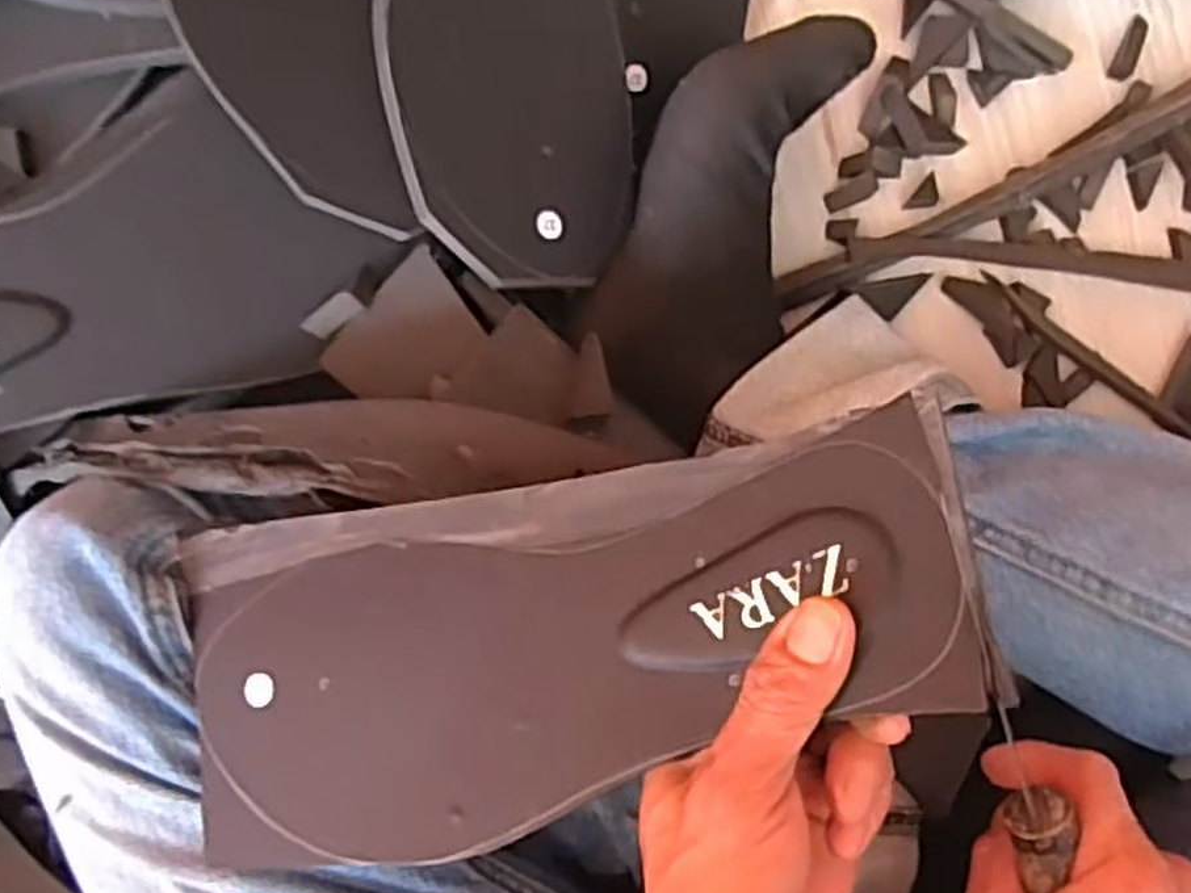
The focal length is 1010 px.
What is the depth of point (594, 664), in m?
0.300
